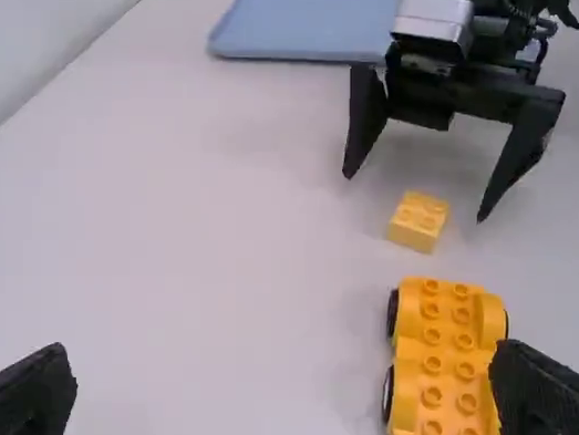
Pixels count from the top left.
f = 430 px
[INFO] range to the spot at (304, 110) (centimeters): 42.5
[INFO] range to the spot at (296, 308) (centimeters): 27.2
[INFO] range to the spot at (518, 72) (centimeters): 27.8
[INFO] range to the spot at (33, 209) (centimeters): 34.1
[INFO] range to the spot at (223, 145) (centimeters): 39.0
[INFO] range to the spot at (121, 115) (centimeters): 43.1
